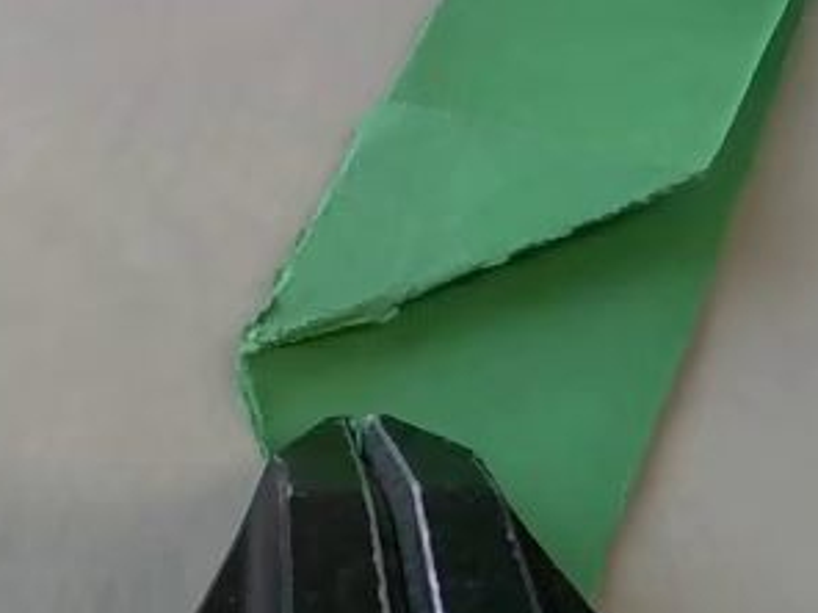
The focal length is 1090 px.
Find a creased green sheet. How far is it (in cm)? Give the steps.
Pixel: (490, 283)
Edges: (419, 41), (748, 163)
Apparent size = √((748 - 419)² + (163 - 41)²) = 351 px
Actual size ≈ 3.7 cm
Distance = focal length × actual size / apparent size = 1090 × 3.7 / 351 = 11.5 cm
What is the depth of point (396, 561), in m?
0.072
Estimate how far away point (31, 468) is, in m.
0.099
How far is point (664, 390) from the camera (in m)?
0.104
